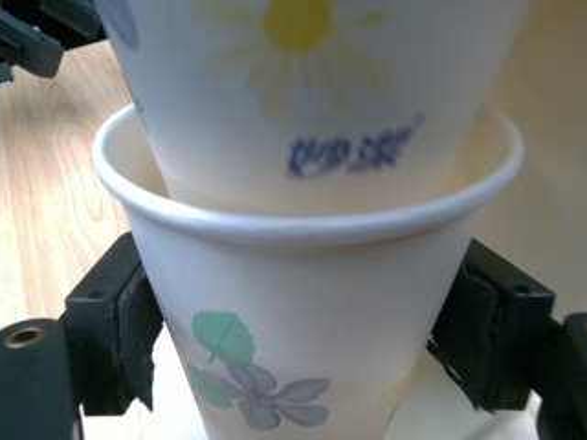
the surface at (x=8, y=389) depth estimate ... 5.0 centimeters
depth offset the surface at (x=98, y=48) relative to the lowest cup near (x=299, y=296) ... 32.9 centimeters
the surface at (x=30, y=52) vs the surface at (x=503, y=290) nearer camera ... the surface at (x=503, y=290)
viewer distance to the surface at (x=202, y=393) ... 7.1 centimeters
